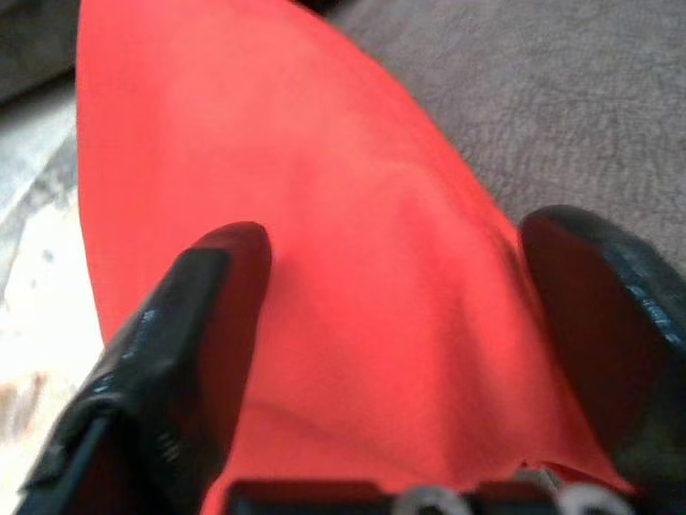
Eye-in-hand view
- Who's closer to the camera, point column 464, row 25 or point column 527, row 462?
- I'd say point column 527, row 462.
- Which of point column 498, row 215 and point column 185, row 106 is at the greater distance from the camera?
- The farther one is point column 185, row 106.
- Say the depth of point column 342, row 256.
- Approximately 10.8 cm.
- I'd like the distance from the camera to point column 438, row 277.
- Looks like 9.5 cm.
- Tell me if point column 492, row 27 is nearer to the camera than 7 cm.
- no
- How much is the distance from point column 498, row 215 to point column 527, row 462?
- Best guess: 5.5 cm.
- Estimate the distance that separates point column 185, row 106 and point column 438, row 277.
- Approximately 12.0 cm.
